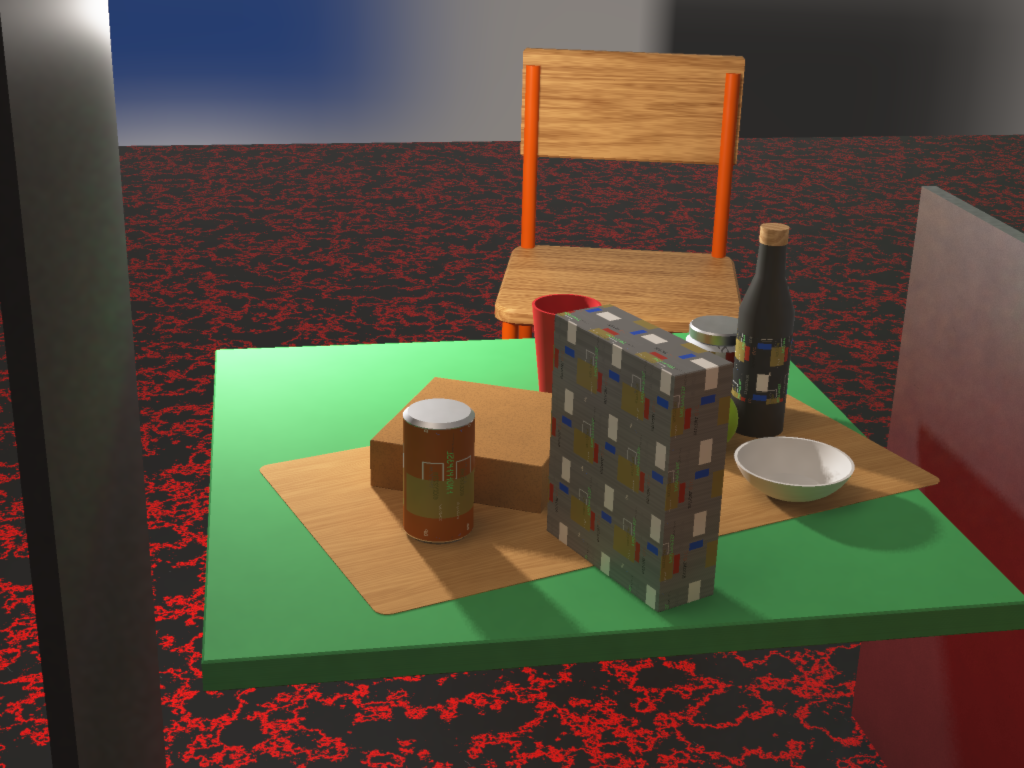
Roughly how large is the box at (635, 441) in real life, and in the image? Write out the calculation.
Physical size ≈ 23.1 cm
Endpoints: (622, 585), (646, 322)
Apparent size = √((646 − 622)² + (585 − 322)²) = 264 px
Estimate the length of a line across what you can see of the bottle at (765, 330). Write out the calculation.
Physical size ≈ 5.8 cm
Endpoints: (737, 327), (792, 333)
Apparent size = √((792 − 737)² + (333 − 327)²) = 55 px
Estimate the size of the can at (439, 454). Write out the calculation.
Physical size ≈ 13.2 cm
Endpoints: (439, 399), (439, 543)
Apparent size = 543 − 399 = 144 px
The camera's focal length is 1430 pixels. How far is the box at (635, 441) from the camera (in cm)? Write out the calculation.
Distance = focal length × physical size / apparent size = 1430 × 23.1 / 264 = 125.1 cm
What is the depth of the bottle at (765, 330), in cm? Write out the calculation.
Distance = focal length × physical size / apparent size = 1430 × 5.8 / 55 = 150.8 cm
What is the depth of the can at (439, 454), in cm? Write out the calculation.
Distance = focal length × physical size / apparent size = 1430 × 13.2 / 144 = 131.1 cm
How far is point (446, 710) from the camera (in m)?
2.171
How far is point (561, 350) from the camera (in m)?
1.275
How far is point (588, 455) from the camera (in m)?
1.268
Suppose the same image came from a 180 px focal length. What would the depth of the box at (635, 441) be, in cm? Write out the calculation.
Distance = focal length × physical size / apparent size = 180 × 23.1 / 264 = 15.8 cm
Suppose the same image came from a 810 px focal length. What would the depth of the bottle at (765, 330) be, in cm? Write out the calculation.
Distance = focal length × physical size / apparent size = 810 × 5.8 / 55 = 85.4 cm
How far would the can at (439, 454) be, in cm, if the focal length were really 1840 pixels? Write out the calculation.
Distance = focal length × physical size / apparent size = 1840 × 13.2 / 144 = 168.7 cm
